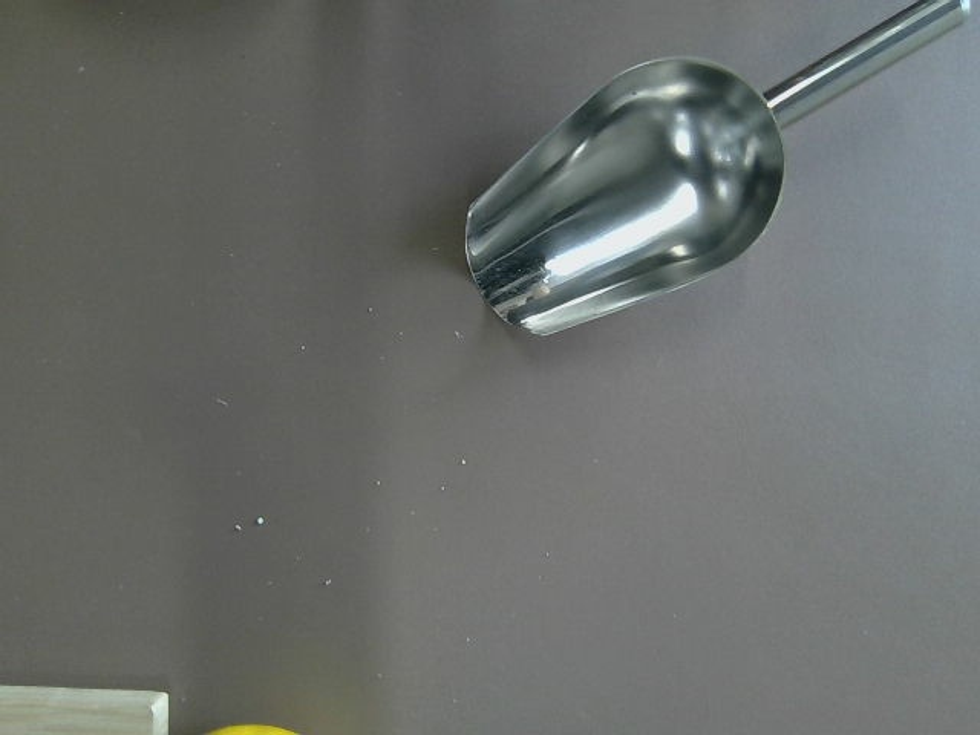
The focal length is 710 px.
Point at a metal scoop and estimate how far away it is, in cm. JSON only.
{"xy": [654, 182], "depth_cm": 32.6}
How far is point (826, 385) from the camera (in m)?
0.35
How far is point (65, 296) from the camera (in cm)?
34.0
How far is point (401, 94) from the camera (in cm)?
34.6
